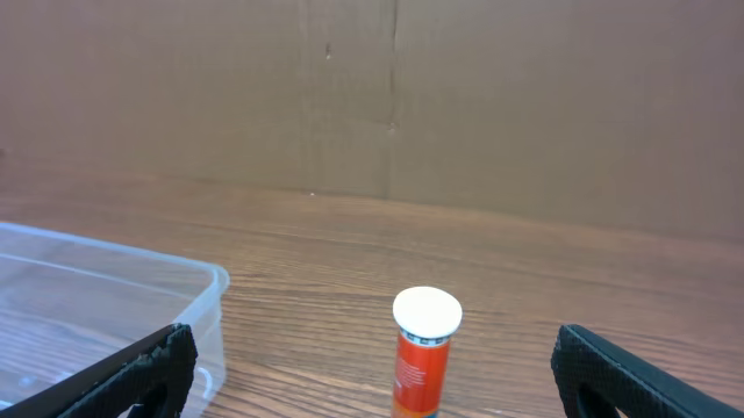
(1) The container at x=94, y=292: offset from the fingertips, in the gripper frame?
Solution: 9.7 inches left, 5.3 inches down, 7.8 inches forward
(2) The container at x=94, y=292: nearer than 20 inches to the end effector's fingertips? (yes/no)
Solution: yes
